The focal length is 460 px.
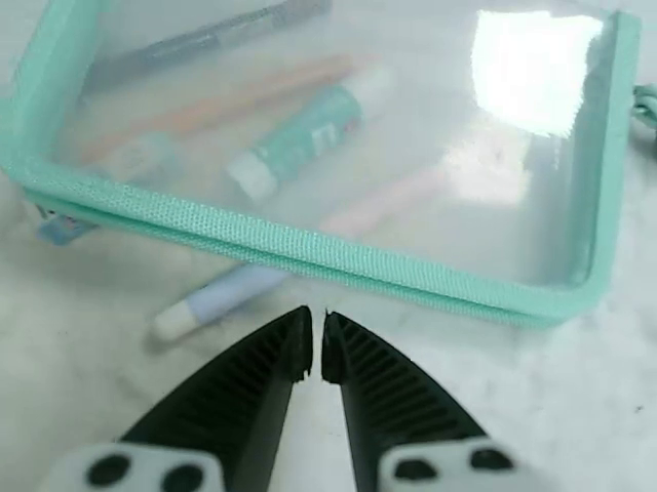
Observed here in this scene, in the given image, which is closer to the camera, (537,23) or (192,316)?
(192,316)

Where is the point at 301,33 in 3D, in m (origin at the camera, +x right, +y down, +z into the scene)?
(-0.018, -0.104, 0.225)

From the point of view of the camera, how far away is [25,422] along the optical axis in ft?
0.51

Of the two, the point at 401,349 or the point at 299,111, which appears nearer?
the point at 401,349

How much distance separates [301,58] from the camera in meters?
0.22

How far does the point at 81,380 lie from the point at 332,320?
9.6 centimetres

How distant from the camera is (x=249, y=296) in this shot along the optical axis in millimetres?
173

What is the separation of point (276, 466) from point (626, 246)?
0.15m

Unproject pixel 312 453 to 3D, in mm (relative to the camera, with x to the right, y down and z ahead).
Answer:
(-8, 68, 152)

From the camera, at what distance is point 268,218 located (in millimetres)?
186

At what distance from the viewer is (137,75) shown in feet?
0.69

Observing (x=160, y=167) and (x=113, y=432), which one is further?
(x=160, y=167)

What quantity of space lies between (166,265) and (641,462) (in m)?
0.18

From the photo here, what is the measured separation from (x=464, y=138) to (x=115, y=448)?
0.573 feet

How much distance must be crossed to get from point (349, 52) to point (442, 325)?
135 mm

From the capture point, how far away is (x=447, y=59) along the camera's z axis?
21.9 centimetres

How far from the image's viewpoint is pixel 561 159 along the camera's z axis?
0.20 m

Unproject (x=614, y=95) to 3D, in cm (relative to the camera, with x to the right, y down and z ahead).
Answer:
(11.8, -6.5, 19.9)

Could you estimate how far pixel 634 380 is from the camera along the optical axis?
0.16 m

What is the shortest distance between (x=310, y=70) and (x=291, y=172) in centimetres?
5.6

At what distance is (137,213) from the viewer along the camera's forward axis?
5.56 inches
